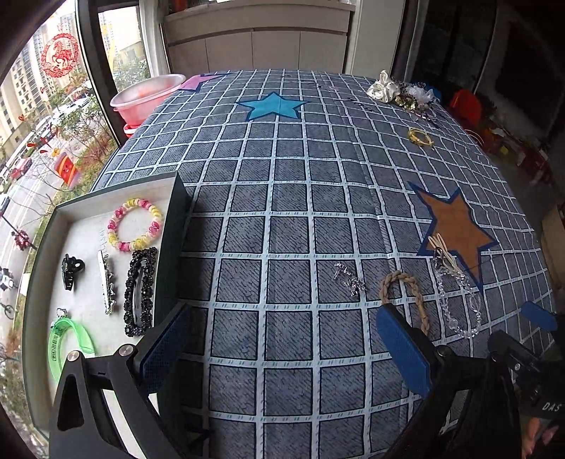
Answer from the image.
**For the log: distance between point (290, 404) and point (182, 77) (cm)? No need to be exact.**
123

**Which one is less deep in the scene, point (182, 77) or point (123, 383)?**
point (123, 383)

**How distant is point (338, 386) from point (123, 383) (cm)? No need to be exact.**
14

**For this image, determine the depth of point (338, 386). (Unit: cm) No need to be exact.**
13

